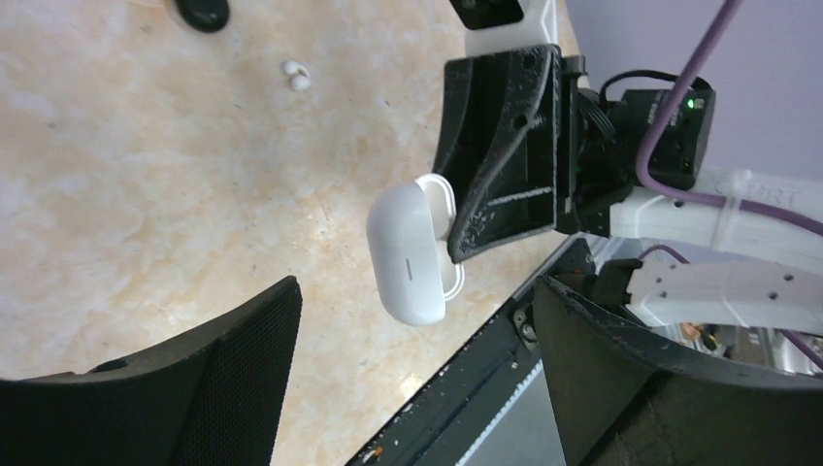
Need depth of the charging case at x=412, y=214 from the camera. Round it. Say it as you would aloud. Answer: seven inches
